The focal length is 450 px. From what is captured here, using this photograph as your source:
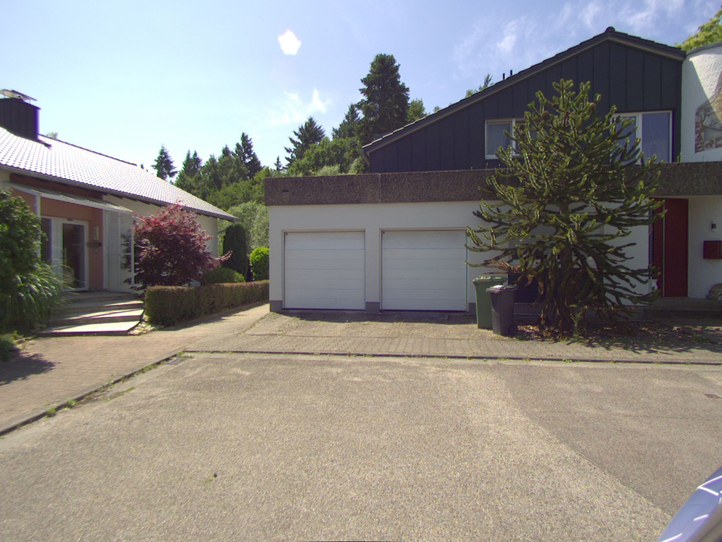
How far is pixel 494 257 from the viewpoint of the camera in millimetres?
9272

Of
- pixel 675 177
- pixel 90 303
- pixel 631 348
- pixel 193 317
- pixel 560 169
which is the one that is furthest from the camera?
pixel 193 317

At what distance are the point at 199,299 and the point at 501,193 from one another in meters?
8.42

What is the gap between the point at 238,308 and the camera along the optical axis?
1582cm

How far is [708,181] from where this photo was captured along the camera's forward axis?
1049 cm

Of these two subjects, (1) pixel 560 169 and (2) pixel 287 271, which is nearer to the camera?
(1) pixel 560 169

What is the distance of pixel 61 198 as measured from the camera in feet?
35.3

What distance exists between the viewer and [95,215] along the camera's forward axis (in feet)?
44.9

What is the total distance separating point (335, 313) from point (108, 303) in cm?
585

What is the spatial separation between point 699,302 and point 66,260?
16632mm

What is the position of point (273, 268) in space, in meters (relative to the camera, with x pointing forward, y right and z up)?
(12.35, -2.42, 0.08)

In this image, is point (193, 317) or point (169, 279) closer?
point (193, 317)

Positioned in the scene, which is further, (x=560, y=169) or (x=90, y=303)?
(x=90, y=303)

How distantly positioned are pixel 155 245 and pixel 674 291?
13944 mm

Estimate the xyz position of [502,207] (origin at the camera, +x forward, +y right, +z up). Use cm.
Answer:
(1137, 358, 154)

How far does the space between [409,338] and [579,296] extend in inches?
141

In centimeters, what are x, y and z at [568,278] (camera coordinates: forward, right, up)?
(966, 444, -15)

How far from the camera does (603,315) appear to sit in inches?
374

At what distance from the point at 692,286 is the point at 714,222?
1629 millimetres

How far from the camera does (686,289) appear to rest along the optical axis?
38.8ft

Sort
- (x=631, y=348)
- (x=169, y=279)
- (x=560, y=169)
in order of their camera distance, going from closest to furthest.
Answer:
(x=631, y=348) → (x=560, y=169) → (x=169, y=279)

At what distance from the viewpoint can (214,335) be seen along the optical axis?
30.4ft

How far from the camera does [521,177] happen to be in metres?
11.1
